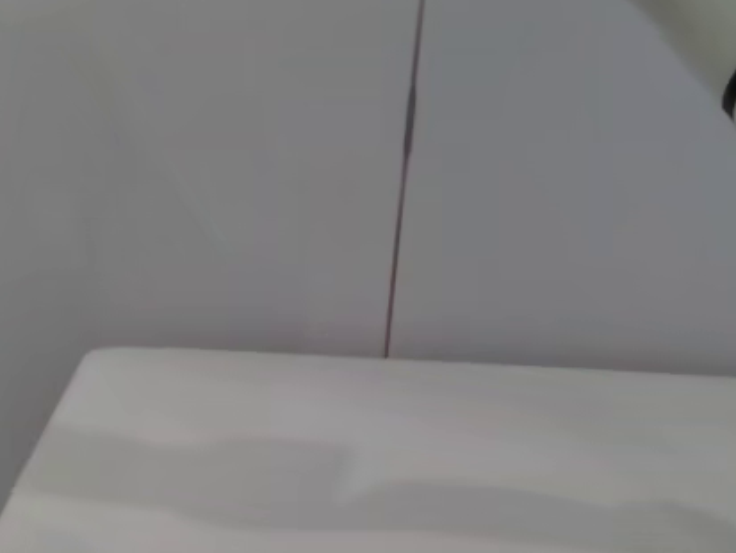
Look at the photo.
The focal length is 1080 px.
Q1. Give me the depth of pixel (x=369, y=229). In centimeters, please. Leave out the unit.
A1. 78.1

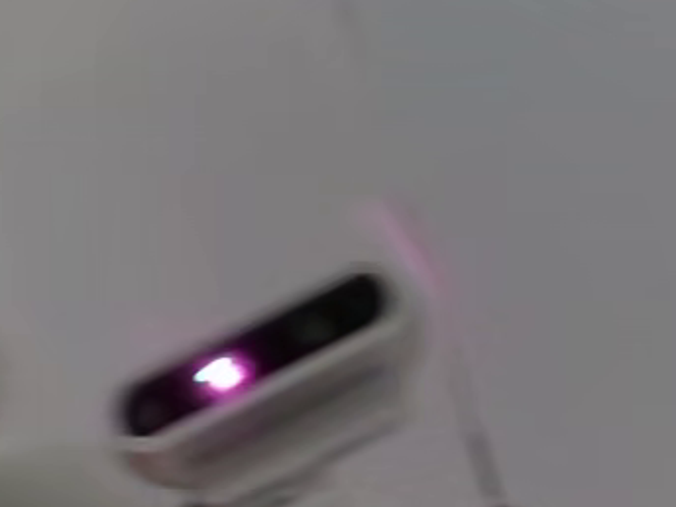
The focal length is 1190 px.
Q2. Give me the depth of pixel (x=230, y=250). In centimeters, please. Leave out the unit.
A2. 73.5

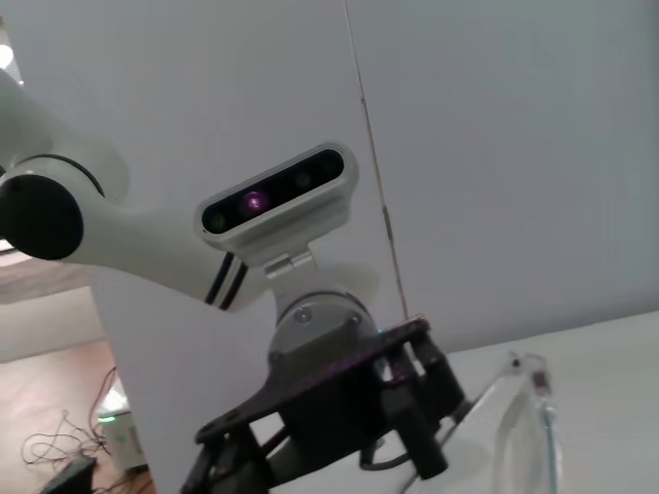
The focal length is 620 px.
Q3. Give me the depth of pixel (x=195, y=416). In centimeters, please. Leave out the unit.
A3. 80.1

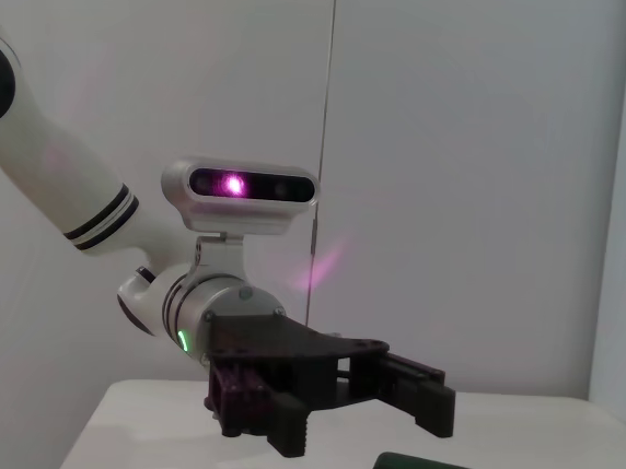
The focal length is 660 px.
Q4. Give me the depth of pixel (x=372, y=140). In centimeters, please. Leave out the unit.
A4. 76.1

